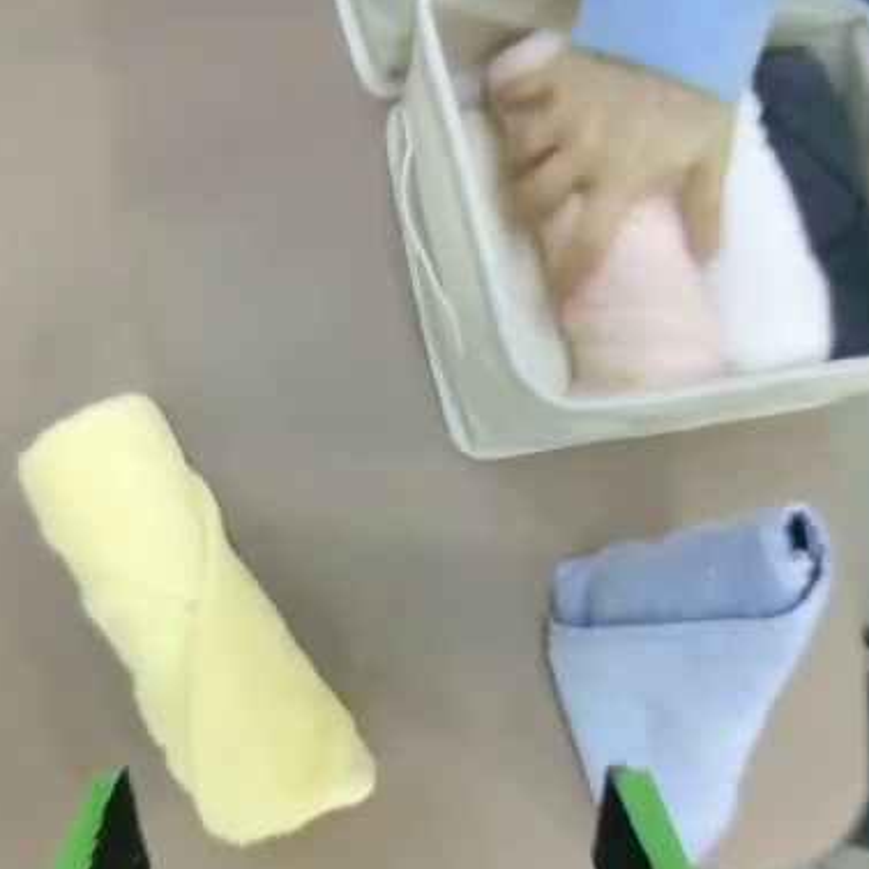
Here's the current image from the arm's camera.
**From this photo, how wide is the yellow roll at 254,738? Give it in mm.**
Around 71 mm, I'd say.

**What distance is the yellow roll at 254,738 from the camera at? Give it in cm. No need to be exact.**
Close to 37 cm.

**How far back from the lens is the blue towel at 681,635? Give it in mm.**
335 mm, roughly.

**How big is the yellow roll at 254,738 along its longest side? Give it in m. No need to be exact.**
I'd guess 0.21 m.

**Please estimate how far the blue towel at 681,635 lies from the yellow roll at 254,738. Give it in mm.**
About 193 mm apart.

